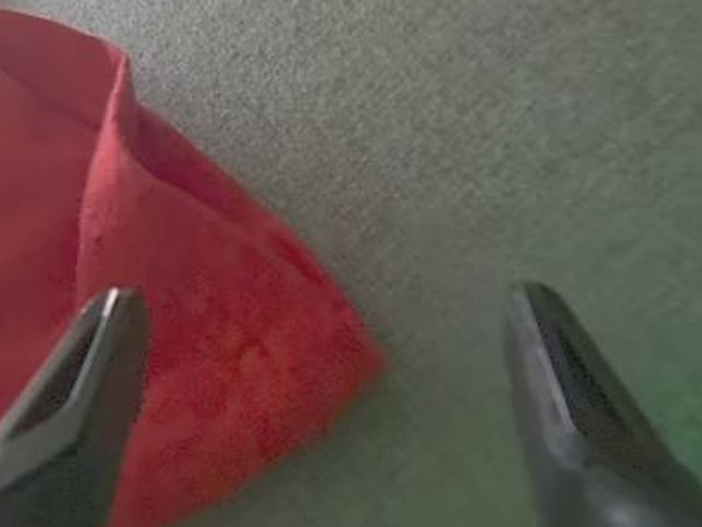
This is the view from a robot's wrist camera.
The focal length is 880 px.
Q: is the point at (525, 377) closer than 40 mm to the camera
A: No.
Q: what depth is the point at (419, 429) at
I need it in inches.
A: 4.5 in.
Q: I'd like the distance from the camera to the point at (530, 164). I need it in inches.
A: 4.6 in.
